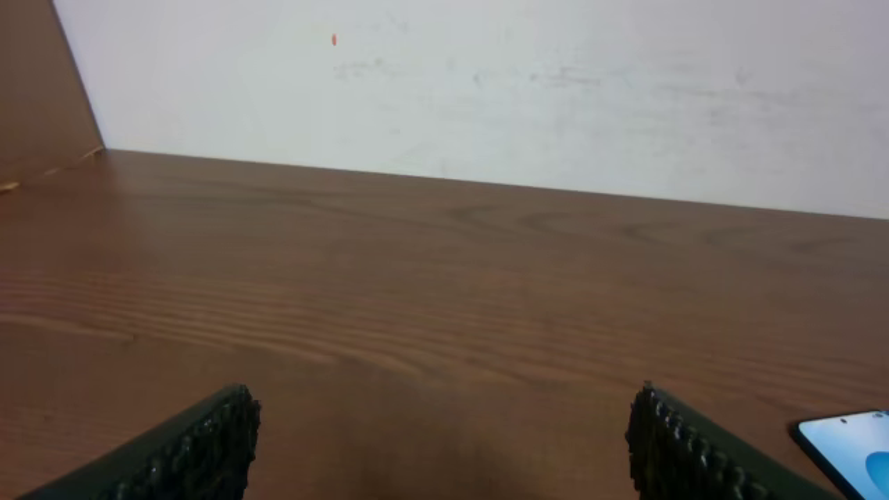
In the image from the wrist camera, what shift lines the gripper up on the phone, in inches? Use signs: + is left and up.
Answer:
[-9.8, -6.2]
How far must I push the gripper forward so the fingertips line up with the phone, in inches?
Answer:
5.1
